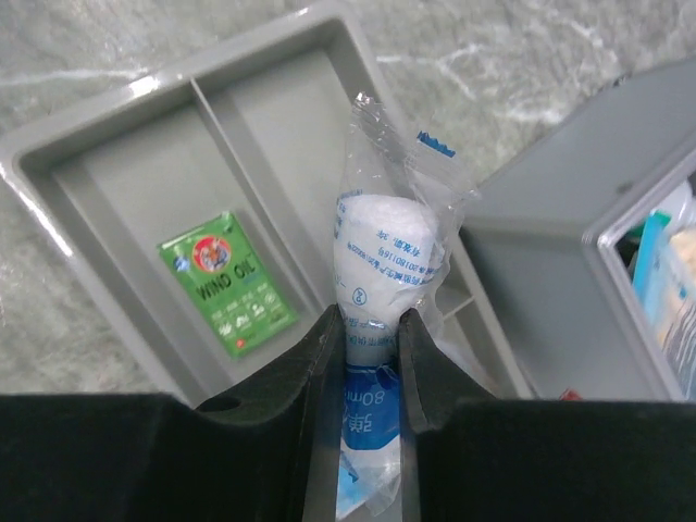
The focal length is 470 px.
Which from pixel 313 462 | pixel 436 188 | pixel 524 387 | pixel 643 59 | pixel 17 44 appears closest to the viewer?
pixel 313 462

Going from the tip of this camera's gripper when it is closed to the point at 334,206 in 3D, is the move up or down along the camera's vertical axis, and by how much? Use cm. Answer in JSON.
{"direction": "up", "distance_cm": 4.5}

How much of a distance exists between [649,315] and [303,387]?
226 millimetres

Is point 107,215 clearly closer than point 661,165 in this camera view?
No

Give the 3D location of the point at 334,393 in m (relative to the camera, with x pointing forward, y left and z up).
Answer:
(0.103, 0.003, -0.029)

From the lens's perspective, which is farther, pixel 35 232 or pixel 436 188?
pixel 35 232

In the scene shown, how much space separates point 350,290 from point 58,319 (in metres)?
0.147

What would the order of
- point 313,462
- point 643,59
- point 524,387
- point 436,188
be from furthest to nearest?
1. point 643,59
2. point 524,387
3. point 436,188
4. point 313,462

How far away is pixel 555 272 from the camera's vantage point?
17.8 centimetres

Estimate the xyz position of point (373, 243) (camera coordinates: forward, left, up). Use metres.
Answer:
(0.126, -0.007, 0.005)

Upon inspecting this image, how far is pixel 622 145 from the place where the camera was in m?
0.195

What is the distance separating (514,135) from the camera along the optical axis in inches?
10.35

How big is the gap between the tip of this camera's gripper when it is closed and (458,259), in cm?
8.9

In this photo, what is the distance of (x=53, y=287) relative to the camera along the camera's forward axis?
0.208 m

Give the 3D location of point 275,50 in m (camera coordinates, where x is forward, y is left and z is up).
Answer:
(0.200, 0.030, 0.088)

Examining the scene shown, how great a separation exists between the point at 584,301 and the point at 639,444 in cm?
15.9

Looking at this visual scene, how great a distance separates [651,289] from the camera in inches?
9.22

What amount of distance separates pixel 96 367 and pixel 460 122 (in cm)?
21.3

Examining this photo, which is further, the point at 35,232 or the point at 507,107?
the point at 507,107

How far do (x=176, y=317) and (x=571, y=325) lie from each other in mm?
175

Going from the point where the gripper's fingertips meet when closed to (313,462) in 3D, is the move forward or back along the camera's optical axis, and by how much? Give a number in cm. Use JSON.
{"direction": "back", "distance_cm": 7.5}

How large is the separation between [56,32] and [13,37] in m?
0.015

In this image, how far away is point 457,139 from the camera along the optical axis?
0.828ft

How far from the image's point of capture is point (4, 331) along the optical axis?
0.205 metres

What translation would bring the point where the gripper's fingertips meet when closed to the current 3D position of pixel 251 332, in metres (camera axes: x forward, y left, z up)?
(0.062, 0.050, -0.013)

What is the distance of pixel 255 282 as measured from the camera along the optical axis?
0.688 ft

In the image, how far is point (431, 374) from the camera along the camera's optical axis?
8.9 centimetres
